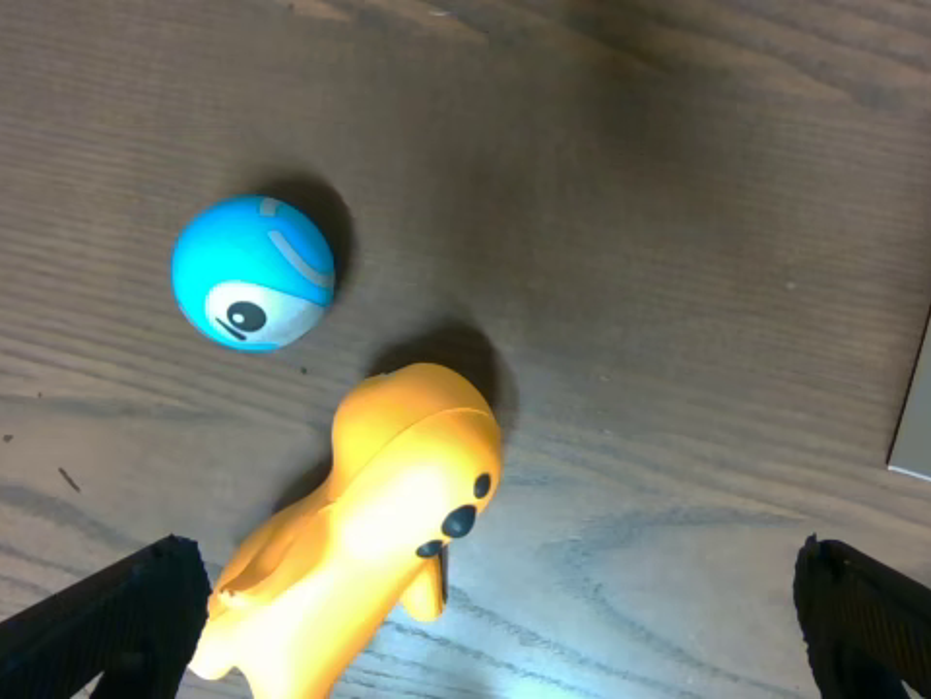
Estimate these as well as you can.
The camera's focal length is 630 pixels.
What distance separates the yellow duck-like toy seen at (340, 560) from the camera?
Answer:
0.209 meters
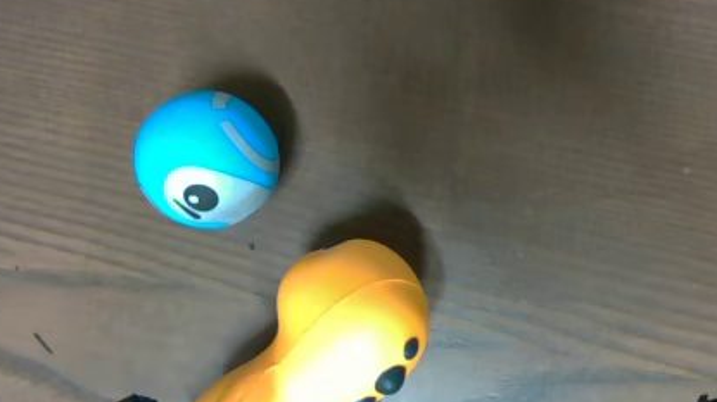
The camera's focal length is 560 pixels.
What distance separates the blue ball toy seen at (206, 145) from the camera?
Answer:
0.218 meters
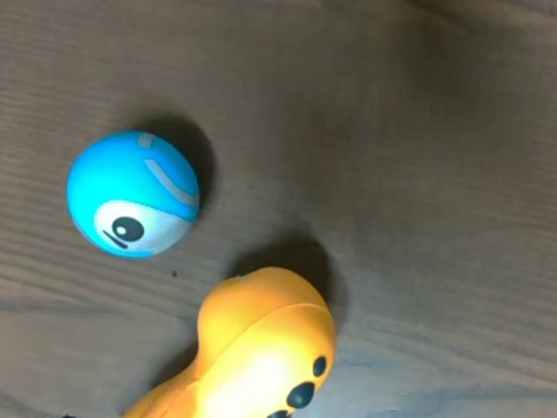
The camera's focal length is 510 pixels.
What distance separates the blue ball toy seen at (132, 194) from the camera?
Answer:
0.216 meters
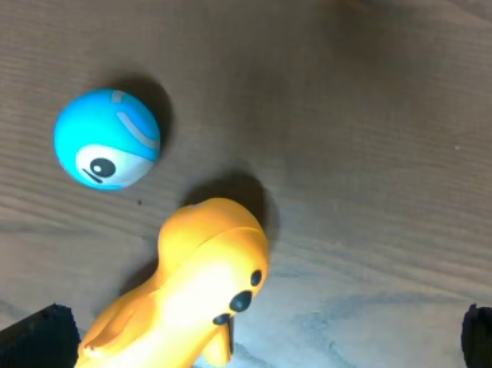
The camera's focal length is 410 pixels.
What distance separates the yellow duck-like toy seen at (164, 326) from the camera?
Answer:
0.210 meters
